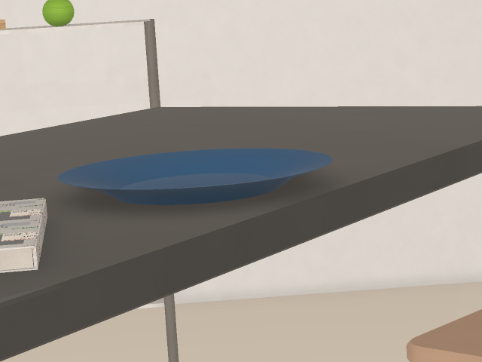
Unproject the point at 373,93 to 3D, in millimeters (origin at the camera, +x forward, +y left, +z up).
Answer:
(4051, -414, 272)

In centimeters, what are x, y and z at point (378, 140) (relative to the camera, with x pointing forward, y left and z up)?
(123.5, -13.1, 3.8)

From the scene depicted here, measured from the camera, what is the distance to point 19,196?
1024mm

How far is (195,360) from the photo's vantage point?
11.405 feet

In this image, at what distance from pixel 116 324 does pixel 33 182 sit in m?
2.843

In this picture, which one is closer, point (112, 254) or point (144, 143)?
point (112, 254)

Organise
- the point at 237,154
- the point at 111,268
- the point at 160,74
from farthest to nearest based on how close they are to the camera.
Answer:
the point at 160,74, the point at 237,154, the point at 111,268

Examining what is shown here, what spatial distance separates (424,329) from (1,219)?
2.902m

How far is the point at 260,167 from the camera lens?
104.6cm

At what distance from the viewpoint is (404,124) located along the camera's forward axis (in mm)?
1360

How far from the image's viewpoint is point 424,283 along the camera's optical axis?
4.148 m

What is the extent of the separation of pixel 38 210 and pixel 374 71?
10.644 feet

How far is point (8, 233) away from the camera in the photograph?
30.86 inches

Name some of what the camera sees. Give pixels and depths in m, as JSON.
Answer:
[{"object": "plate", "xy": [195, 174], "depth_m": 1.055}]

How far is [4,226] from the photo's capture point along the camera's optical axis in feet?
2.652

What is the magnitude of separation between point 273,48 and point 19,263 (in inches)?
130.36

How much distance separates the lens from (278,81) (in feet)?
13.218

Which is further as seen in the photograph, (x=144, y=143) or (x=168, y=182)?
(x=144, y=143)
